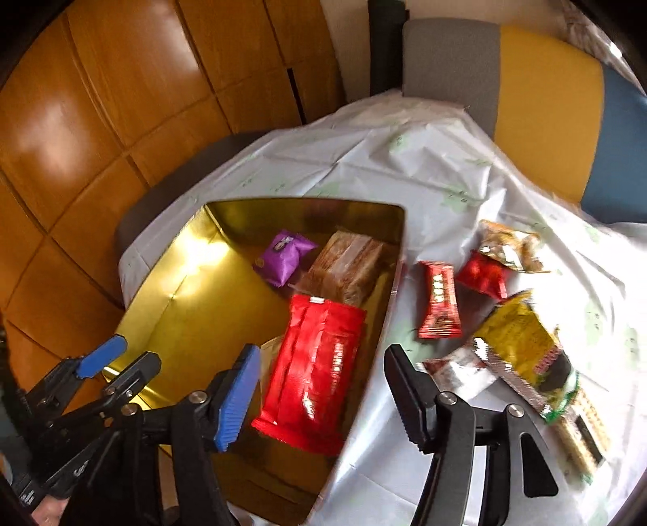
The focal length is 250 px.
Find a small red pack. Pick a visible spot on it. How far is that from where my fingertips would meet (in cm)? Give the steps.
Where the fingertips would meet: at (323, 351), depth ≈ 12.9 cm
Small red pack: at (302, 408), depth ≈ 15.2 cm
Forward = object depth - fingertip depth = 15.2 - 12.9 = 2.3 cm
Right of the fingertips ≈ -1.4 cm
Down from the fingertips ≈ 4.8 cm
Distance = √(forward² + right² + down²) = √(2.3² + (-1.4)² + 4.8²) = 5.5 cm
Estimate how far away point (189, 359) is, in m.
0.238
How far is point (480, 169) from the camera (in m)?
0.317
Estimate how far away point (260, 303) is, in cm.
25.9
